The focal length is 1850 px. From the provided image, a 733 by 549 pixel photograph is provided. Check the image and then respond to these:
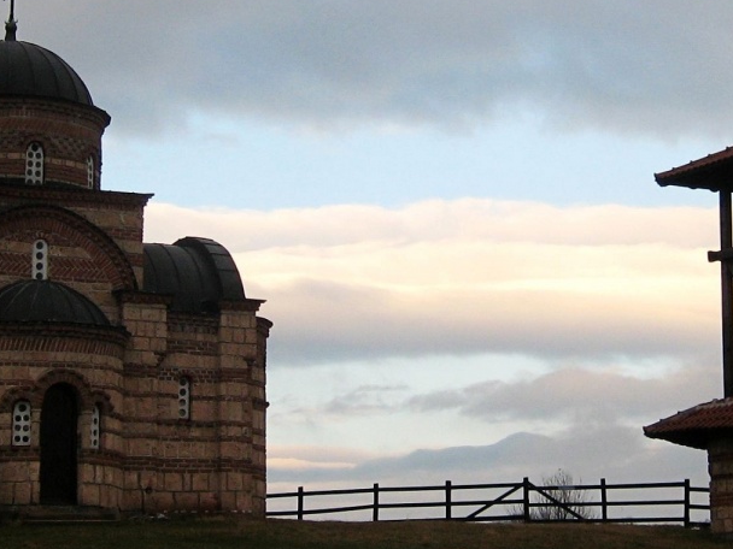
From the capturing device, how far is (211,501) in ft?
145

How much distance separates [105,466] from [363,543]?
880 centimetres

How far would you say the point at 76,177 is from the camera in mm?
45249

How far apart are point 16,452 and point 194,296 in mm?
6958

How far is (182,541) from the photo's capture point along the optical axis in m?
35.2

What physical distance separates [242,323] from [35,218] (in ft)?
18.9

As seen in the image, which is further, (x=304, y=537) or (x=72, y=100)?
(x=72, y=100)

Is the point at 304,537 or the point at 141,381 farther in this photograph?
the point at 141,381

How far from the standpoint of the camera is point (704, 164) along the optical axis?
37.9 m

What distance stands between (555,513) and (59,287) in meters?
16.2

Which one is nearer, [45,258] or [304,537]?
[304,537]

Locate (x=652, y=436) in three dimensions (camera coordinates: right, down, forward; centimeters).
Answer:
(595, 337, 3851)

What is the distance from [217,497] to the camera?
1740 inches

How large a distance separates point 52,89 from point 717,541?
19.6 metres

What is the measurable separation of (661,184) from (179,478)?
13.5 meters

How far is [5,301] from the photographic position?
41441mm

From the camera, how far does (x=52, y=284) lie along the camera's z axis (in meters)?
42.0

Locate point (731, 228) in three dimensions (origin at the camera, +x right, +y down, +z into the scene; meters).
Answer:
(7.63, -0.97, 38.51)

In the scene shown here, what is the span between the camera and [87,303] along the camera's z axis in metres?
42.2

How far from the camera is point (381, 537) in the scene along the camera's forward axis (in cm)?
3625

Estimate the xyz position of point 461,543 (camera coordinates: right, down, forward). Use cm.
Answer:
(179, 507, 3512)
